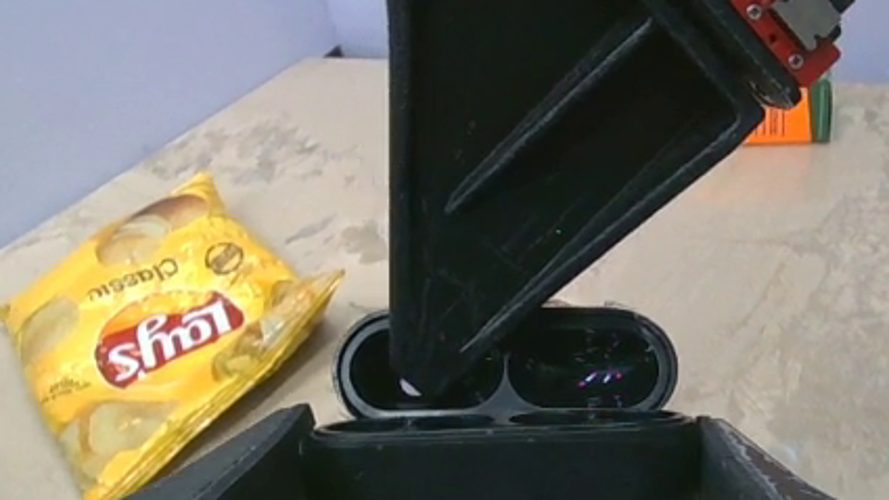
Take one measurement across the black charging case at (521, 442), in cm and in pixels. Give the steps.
Physical span ~ 6.3 cm
Edge pixels: (306, 452), (694, 434)
Apparent span = sqrt((694 - 306)**2 + (452 - 434)**2) = 388 px
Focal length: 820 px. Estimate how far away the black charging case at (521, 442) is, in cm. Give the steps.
Depth = focal length * physical span / apparent span = 820 * 6.3 / 388 = 13.3 cm
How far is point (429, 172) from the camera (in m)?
0.141
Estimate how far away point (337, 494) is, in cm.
12.9
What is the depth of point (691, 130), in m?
0.135
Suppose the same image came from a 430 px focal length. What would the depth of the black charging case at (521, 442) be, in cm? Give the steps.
Depth = focal length * physical span / apparent span = 430 * 6.3 / 388 = 7.0 cm
